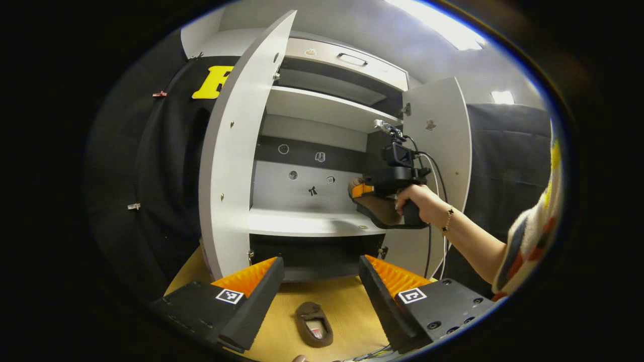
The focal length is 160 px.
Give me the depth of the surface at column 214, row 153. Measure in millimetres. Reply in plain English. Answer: 129 mm, roughly.
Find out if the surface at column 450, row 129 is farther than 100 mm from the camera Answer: yes
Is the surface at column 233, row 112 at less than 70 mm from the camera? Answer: no
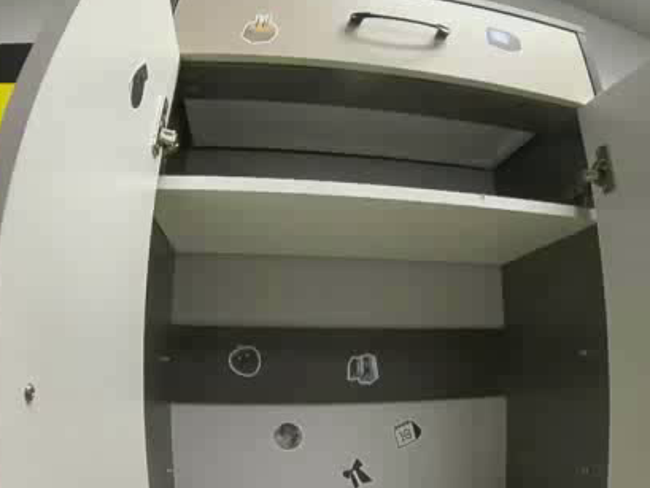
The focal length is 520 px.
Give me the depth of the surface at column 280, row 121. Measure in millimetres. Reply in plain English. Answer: 679 mm, roughly.
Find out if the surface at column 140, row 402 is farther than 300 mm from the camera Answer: yes
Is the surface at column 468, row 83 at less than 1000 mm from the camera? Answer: yes
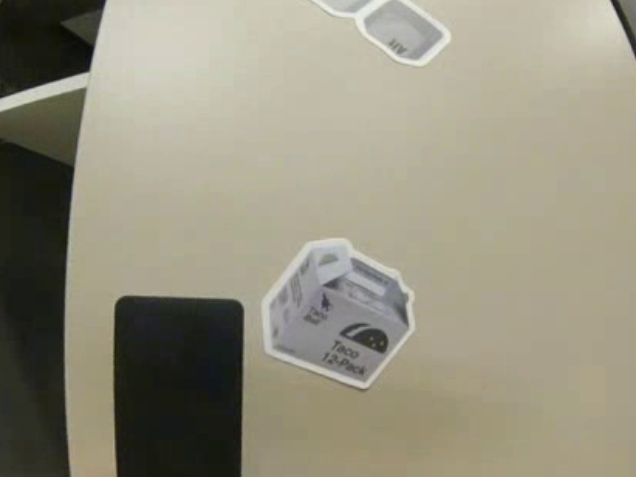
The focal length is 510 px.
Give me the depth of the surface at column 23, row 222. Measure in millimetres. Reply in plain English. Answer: 430 mm, roughly.
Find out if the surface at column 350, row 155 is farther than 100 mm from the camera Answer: yes
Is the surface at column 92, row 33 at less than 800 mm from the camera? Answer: yes
